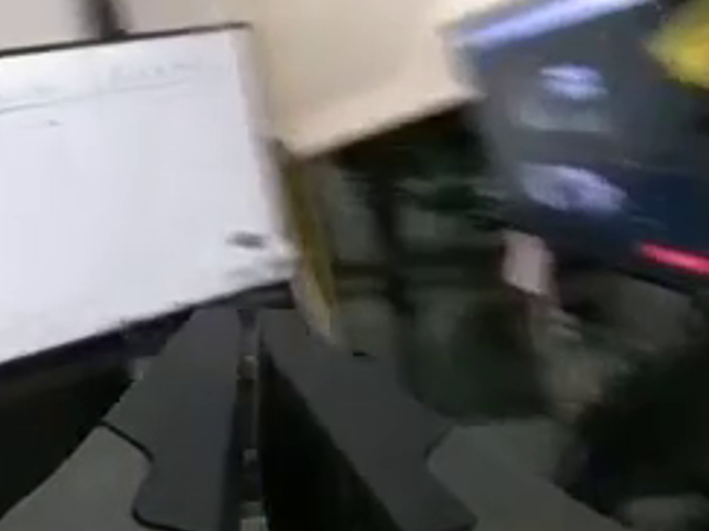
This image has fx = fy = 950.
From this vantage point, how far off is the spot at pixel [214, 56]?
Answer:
Roughly 3.14 m from the viewpoint.
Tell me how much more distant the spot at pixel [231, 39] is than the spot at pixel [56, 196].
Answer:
Estimated 0.42 m.
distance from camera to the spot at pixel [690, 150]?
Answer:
That's 0.89 m.
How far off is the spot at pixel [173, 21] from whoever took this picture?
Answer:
Estimated at 3.36 m.
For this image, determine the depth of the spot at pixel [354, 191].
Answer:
Maybe 3.62 m.
